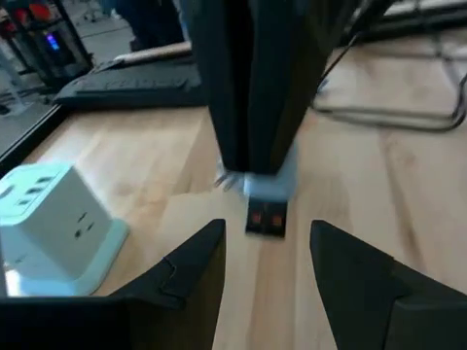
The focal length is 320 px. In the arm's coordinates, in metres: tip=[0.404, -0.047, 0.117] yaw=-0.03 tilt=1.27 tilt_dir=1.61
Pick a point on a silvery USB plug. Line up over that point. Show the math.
Silvery USB plug: pixel (267, 199)
Where the gripper would land: (270, 232)
Gap right in the picture ≈ 0.001 m
Gap up in the picture ≈ -0.003 m
Picture right, in the arm's axes = (cos(yaw), sin(yaw)) = (cos(-0.03), sin(-0.03)) = (1.000, -0.030)
Picture up, in the arm's axes = (-sin(yaw), cos(yaw)) = (0.030, 1.000)
Move = gap right × picture right + gap up × picture up = 0.001 × (1.000, -0.030) + (-0.003) × (0.030, 1.000) = (0.001, -0.003) m
New position = tip + move = (0.404, -0.047) + (0.001, -0.003) = (0.405, -0.050) m
Distance to move = √(0.001² + (-0.003)²) = 0.003 m
Lined up before moving (within 0.02 m)? 0.003 < 0.02, so yes
